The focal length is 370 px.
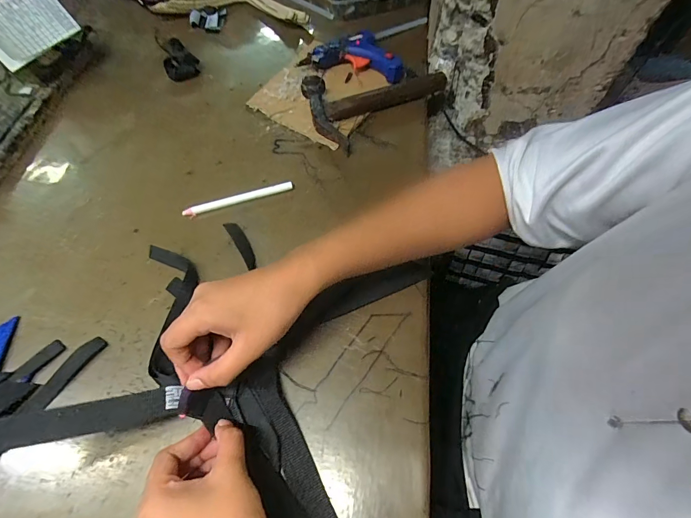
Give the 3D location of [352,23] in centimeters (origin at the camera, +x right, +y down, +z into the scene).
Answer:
(1.2, -39.6, 63.2)

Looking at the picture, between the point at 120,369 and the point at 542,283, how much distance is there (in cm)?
40.0

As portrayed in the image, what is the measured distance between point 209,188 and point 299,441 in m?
0.309

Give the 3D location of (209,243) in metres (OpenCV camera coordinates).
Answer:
(-0.153, -0.017, 0.412)

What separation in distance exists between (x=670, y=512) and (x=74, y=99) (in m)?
0.732

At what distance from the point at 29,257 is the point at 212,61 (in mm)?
380

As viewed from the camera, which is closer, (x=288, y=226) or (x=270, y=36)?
(x=288, y=226)

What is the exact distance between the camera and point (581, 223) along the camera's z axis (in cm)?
29.1

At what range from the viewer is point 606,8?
1.241 feet

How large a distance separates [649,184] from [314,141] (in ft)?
1.158

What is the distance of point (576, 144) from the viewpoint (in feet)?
0.901

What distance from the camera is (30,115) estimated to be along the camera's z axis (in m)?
0.510

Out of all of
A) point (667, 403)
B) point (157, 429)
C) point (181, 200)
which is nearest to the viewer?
point (667, 403)

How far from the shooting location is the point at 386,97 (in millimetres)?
495

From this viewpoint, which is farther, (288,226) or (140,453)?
(288,226)

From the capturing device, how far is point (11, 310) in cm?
38.1

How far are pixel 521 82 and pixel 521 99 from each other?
0.080 ft

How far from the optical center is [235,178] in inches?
18.14

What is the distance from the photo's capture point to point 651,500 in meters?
0.173

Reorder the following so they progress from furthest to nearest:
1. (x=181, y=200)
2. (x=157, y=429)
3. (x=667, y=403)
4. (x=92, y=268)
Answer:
(x=181, y=200) > (x=92, y=268) > (x=157, y=429) > (x=667, y=403)

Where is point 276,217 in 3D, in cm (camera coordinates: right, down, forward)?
(-8.1, -4.8, 43.0)

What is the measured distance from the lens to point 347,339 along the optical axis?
355 mm

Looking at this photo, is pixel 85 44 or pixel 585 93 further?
pixel 85 44
